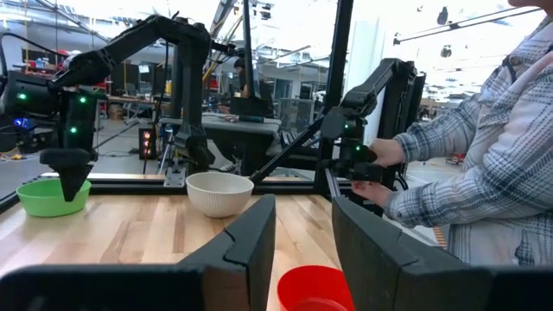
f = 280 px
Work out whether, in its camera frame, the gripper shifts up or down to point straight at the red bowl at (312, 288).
Down.
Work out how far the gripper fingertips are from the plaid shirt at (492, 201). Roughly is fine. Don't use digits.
Forty-four centimetres.
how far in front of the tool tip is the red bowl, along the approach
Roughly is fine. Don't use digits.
Twenty centimetres.
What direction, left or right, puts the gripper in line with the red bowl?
Right.
